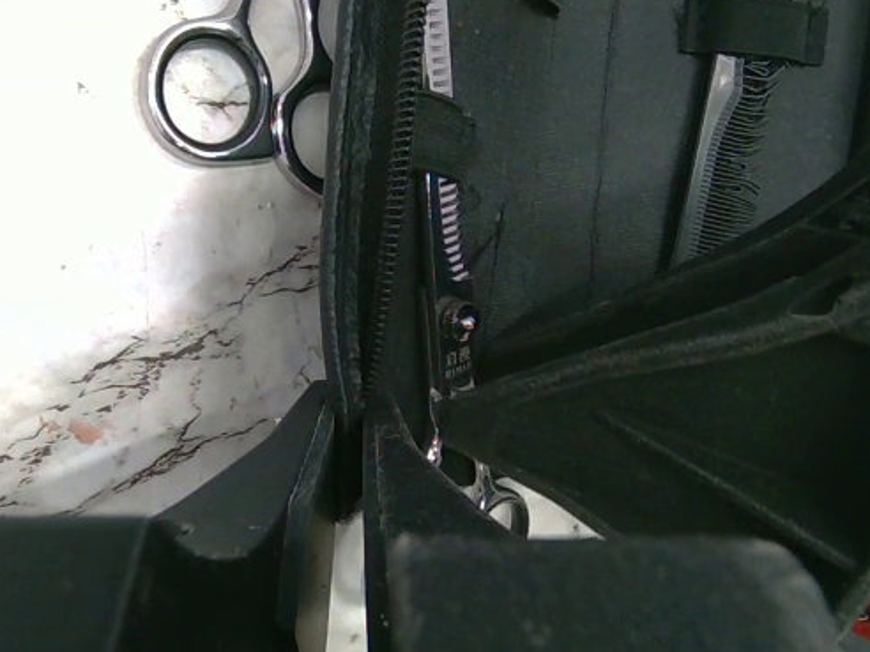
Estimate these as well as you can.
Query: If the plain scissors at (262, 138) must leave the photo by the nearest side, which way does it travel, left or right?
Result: Left
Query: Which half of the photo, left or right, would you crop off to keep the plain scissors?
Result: Right
